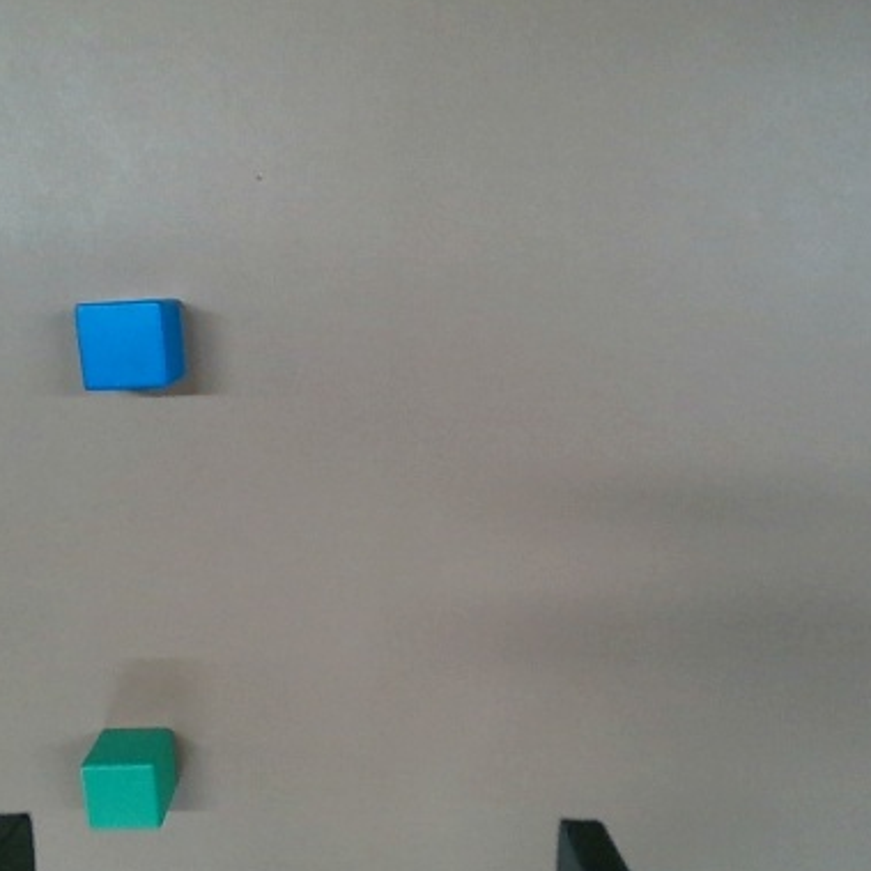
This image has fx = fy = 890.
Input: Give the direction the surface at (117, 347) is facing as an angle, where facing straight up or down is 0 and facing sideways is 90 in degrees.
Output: 2 degrees
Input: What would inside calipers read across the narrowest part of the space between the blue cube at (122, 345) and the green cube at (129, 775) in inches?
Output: 10 inches
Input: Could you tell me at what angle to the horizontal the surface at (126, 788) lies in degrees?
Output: 1 degree
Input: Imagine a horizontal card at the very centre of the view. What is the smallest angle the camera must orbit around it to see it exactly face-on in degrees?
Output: 11 degrees
